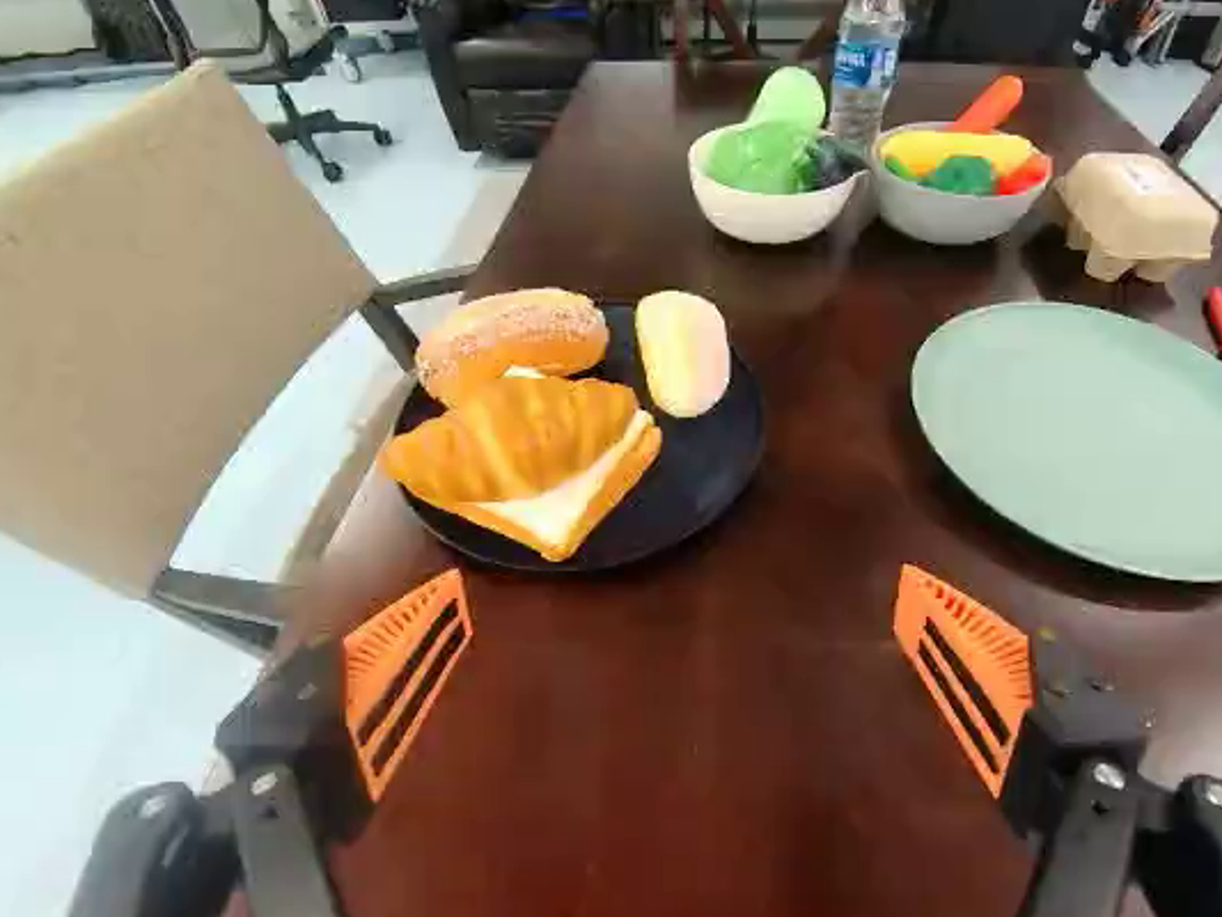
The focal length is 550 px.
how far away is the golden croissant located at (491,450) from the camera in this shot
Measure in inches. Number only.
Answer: 11.2
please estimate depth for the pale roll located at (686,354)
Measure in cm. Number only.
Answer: 36.4
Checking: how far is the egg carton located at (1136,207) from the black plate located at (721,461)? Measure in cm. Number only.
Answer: 44.2
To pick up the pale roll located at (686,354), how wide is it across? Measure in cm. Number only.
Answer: 6.1
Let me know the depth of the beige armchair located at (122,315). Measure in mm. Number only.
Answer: 476
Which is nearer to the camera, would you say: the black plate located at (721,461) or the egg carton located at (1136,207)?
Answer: black plate
